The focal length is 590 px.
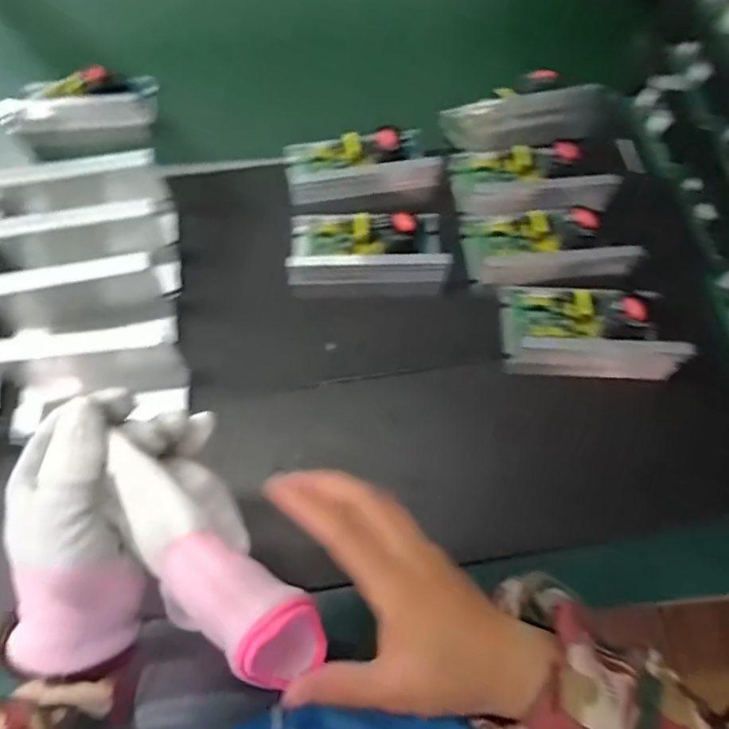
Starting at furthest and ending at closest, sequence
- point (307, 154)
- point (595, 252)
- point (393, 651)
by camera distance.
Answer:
1. point (307, 154)
2. point (595, 252)
3. point (393, 651)

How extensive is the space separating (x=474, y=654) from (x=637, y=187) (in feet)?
1.655

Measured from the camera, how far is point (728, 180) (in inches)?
19.87

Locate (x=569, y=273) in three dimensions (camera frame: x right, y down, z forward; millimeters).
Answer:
(179, -79, 513)

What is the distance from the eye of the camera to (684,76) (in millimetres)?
547

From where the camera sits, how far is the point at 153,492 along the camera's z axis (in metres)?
0.279

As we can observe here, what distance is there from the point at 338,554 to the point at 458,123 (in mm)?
481

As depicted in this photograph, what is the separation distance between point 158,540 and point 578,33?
83.5 cm

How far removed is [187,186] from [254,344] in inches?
6.56

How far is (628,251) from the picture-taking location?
500 millimetres

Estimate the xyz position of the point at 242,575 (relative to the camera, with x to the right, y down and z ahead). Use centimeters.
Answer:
(-5.5, 9.5, 26.3)

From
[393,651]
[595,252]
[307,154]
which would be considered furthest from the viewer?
[307,154]

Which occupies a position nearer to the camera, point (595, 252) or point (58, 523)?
point (58, 523)

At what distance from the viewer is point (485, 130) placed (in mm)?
592

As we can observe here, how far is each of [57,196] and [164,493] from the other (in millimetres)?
371

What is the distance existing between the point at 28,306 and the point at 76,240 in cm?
7.2

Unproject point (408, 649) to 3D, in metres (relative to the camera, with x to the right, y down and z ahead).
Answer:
(0.021, 0.132, 0.273)

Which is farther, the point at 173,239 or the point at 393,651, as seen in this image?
the point at 173,239

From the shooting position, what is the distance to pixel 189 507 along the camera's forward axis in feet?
0.923

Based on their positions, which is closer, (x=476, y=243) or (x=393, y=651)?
(x=393, y=651)

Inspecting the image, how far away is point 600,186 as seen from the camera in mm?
525

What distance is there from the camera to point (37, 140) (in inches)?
23.30

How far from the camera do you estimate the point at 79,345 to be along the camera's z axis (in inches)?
17.43
